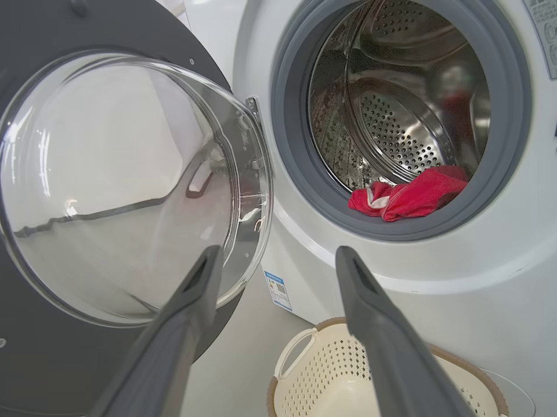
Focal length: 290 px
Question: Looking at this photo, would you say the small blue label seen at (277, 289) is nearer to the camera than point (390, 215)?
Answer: No

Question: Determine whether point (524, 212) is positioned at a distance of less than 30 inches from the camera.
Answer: Yes

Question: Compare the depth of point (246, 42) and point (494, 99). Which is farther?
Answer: point (246, 42)

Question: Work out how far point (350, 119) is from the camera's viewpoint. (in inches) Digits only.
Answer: 27.5

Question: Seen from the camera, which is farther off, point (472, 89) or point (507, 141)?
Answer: point (472, 89)

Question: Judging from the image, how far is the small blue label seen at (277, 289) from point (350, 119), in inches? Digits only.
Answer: 17.9

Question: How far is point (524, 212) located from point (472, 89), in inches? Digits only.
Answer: 14.2

